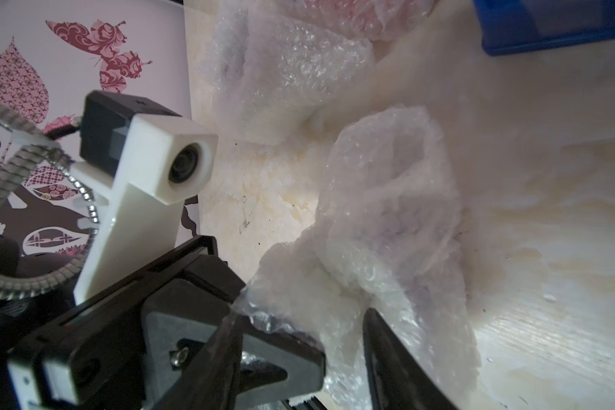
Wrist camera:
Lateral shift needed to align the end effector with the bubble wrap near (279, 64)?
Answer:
Looks like 2.0 cm left.
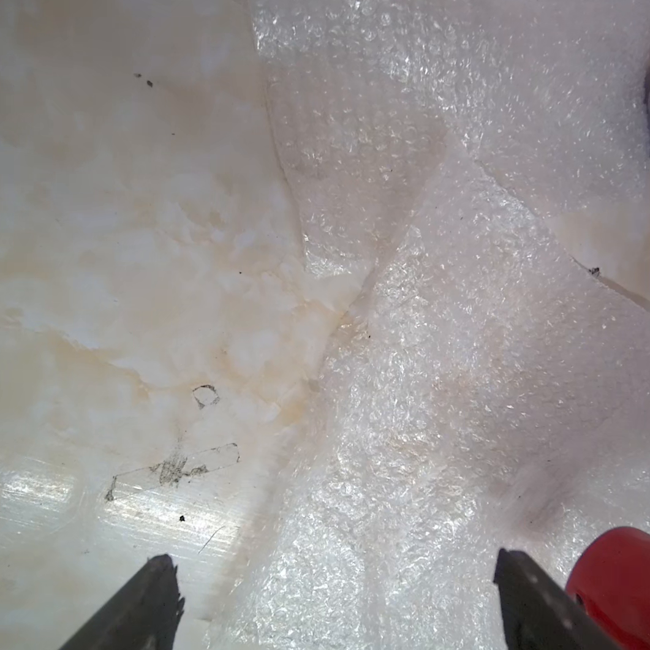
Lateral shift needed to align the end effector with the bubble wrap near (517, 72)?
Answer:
Looks like 12.2 cm right.
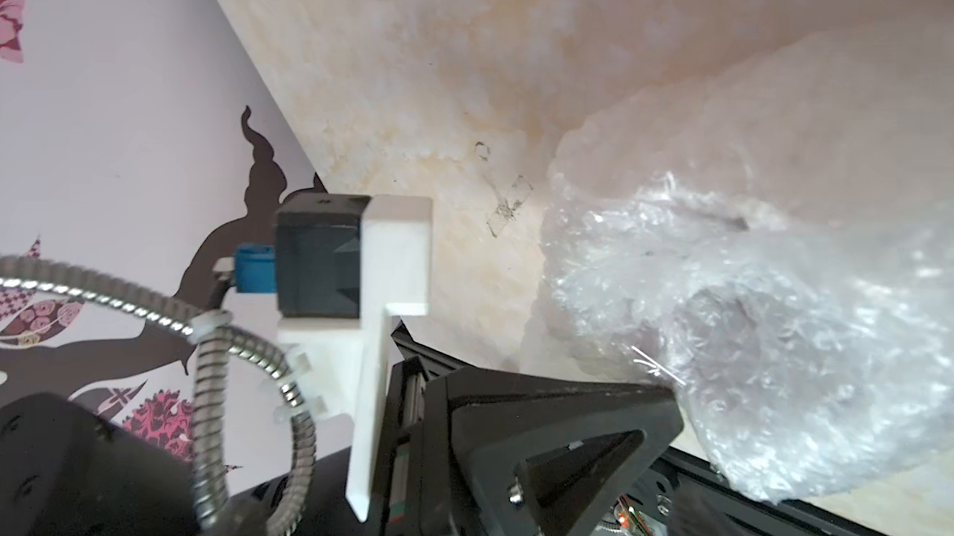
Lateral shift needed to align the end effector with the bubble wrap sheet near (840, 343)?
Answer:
Looks like 8.2 cm right.
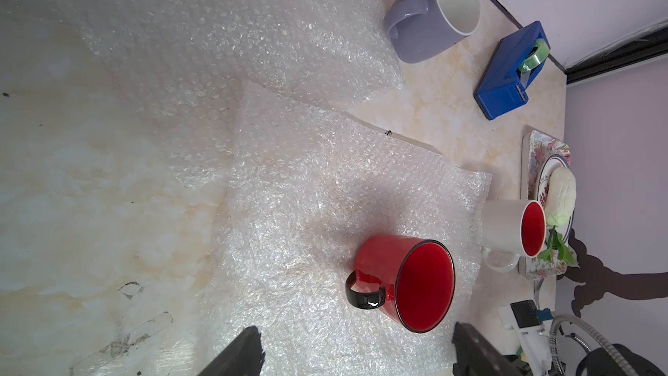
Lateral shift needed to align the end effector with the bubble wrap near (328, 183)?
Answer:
Looks like 2.8 cm left.
